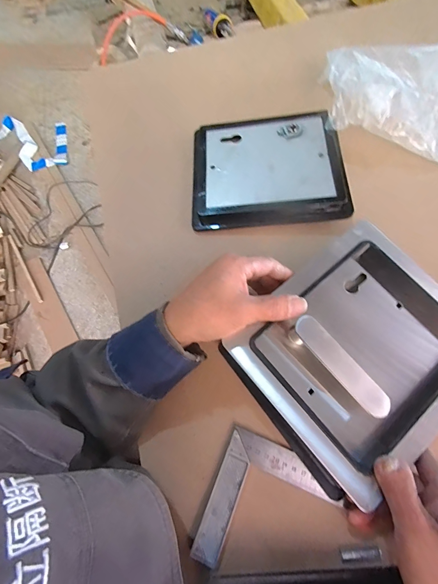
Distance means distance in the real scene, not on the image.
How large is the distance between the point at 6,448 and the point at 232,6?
1.469m

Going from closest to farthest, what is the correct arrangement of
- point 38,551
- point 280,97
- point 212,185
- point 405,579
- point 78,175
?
1. point 38,551
2. point 405,579
3. point 212,185
4. point 280,97
5. point 78,175

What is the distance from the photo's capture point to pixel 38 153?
6.842 feet

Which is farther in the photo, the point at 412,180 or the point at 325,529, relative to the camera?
the point at 412,180

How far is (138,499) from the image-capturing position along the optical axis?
20.8 cm

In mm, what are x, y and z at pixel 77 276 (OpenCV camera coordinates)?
(-809, -88, 1734)

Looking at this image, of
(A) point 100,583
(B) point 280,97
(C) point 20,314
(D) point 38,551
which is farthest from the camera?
(C) point 20,314

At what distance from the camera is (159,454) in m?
0.330

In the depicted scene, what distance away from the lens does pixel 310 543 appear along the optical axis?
0.948 feet

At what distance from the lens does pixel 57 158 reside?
6.823 feet

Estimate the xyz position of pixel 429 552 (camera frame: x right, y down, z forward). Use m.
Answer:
(0.148, 0.183, 0.214)

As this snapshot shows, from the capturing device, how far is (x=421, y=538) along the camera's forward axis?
0.219 meters

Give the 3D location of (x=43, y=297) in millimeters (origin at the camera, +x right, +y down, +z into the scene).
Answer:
(-952, 31, 1648)

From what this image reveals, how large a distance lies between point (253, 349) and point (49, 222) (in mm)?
1926

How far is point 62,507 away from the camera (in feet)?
0.584

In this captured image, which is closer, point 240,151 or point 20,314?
point 240,151

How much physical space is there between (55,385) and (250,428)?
0.208 meters

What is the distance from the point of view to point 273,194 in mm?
409

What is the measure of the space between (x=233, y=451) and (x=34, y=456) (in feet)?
0.600

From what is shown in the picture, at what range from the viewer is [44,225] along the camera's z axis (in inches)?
72.24

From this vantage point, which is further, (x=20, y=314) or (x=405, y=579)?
(x=20, y=314)

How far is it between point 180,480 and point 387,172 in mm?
517

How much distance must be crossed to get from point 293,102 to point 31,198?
6.292ft
